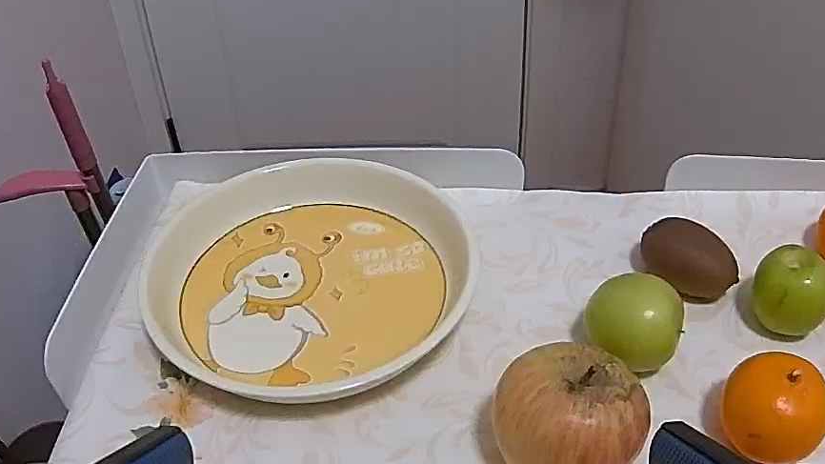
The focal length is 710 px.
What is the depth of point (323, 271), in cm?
44.6
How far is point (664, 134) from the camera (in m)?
1.087
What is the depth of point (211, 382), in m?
0.347
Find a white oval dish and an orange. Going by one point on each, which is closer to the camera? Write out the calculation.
White oval dish: at (322, 180), depth ≈ 48.5 cm
Orange: at (776, 403), depth ≈ 31.2 cm
Depths: 31.2 < 48.5
Answer: orange
